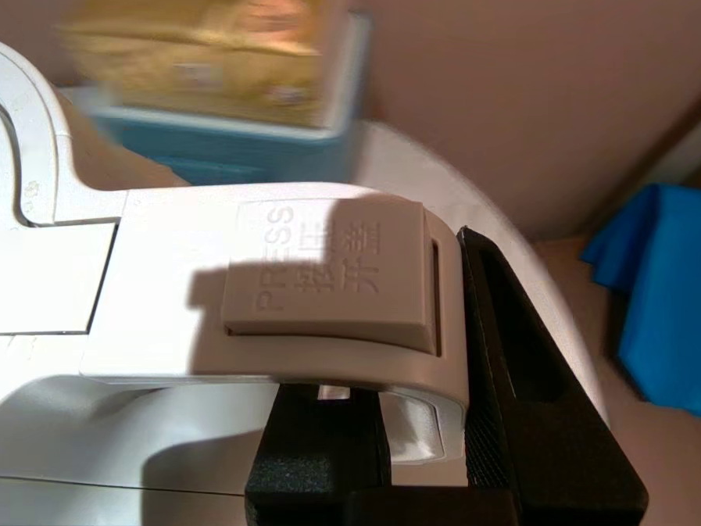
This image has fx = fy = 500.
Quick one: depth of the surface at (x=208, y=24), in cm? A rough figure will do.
26 cm

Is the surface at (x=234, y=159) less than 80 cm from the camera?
Yes

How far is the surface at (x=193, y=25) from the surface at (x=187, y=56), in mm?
18 mm

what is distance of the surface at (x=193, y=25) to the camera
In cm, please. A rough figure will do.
26 cm

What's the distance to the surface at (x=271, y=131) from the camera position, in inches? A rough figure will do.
12 in

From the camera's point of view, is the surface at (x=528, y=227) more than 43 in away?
No

